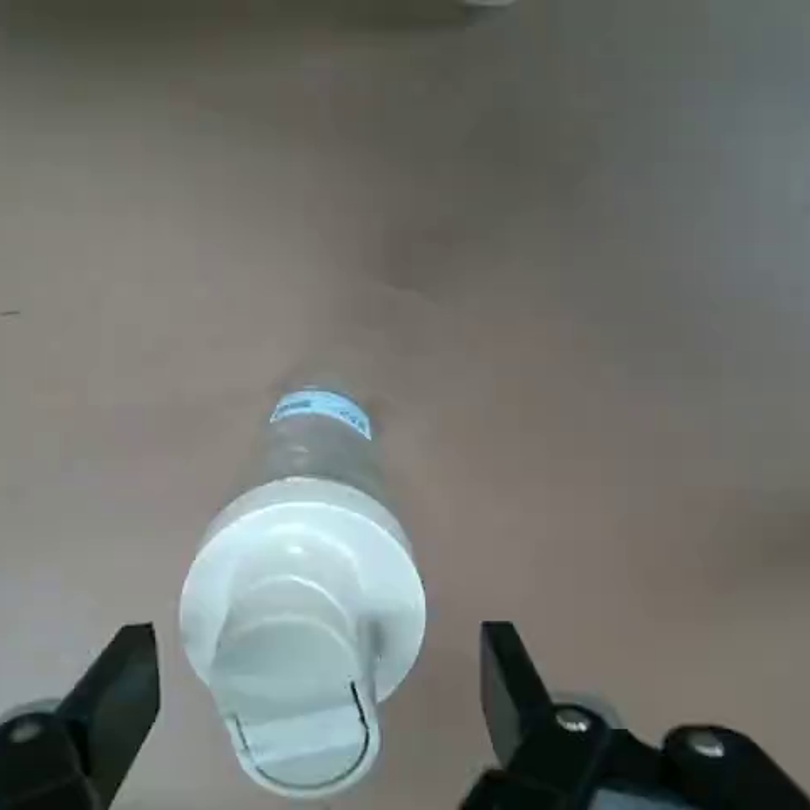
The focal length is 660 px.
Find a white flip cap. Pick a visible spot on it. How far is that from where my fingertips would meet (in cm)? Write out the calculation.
Where the fingertips would meet: at (324, 636), depth ≈ 15.6 cm
White flip cap: at (304, 621), depth ≈ 11.9 cm
Ahead = object depth - fingertip depth = 11.9 - 15.6 = -3.7 cm
Right of the fingertips ≈ -0.2 cm
Down from the fingertips ≈ -1.5 cm
Straight-line distance = √(ahead² + right² + down²) = √((-3.7)² + (-0.2)² + (-1.5)²) = 4.0 cm
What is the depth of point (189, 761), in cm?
40.8
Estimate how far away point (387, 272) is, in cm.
35.7
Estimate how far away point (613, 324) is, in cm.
36.7
